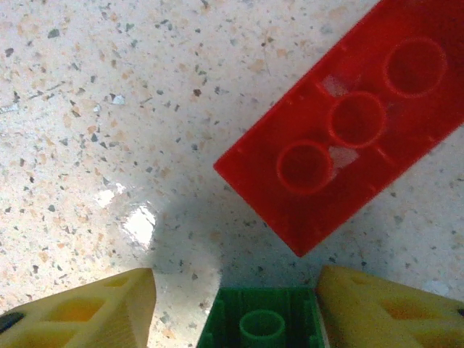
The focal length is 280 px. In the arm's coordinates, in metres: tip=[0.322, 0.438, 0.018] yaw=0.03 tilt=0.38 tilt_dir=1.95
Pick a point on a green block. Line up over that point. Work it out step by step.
Green block: pixel (261, 322)
Going straight down, the gripper lands at: (237, 282)
Offset right in the picture ≈ 0.009 m
Offset up in the picture ≈ -0.004 m
Picture right, in the arm's axes = (cos(yaw), sin(yaw)) = (cos(0.03), sin(0.03)) = (1.000, 0.030)
Picture up, in the arm's axes = (-sin(yaw), cos(yaw)) = (-0.030, 1.000)
Move = offset right × picture right + offset up × picture up = 0.009 × (1.000, 0.030) + (-0.004) × (-0.030, 1.000) = (0.009, -0.004) m
Goal = tip + move = (0.322, 0.438) + (0.009, -0.004) = (0.331, 0.434) m
Distance to move = √(0.009² + (-0.004)²) = 0.010 m
Lined up already (within 0.02 m)? 0.010 < 0.02, so yes
